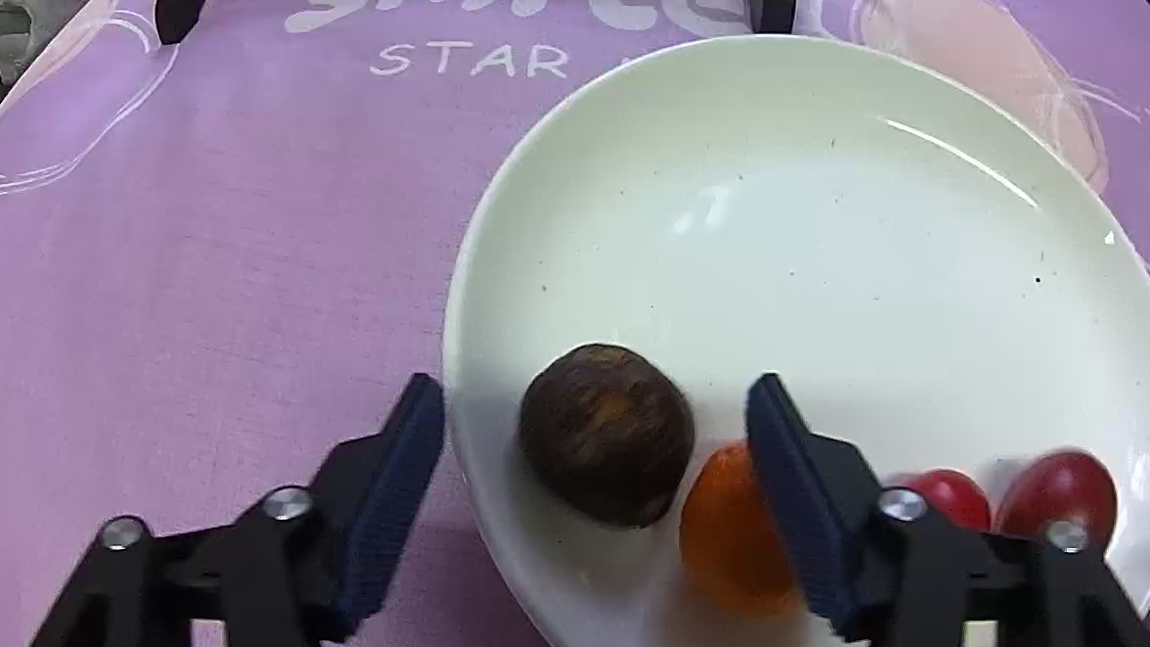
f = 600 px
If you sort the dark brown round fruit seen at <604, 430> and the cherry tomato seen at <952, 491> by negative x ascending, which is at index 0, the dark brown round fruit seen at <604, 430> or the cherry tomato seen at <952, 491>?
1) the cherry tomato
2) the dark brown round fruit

1

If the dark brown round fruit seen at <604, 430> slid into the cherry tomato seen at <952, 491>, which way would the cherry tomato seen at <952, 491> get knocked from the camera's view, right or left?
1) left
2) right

2

